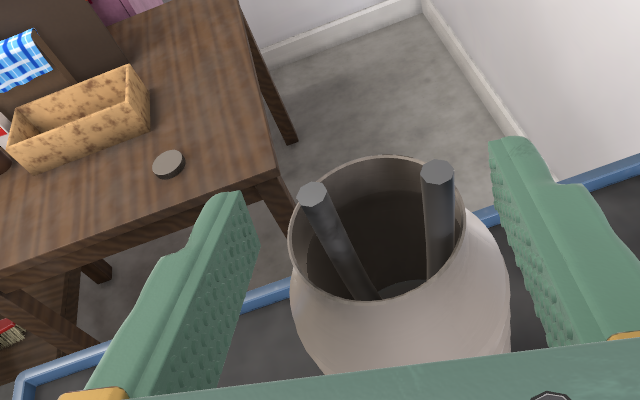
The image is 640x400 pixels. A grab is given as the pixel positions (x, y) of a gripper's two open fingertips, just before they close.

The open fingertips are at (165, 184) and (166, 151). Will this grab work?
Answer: Yes

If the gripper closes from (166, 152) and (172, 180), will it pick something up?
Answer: Yes

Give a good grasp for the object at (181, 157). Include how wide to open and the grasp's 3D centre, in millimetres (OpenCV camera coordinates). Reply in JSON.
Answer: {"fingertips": [[151, 179], [188, 153]], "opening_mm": 85, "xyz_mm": [-285, -64, 1030]}

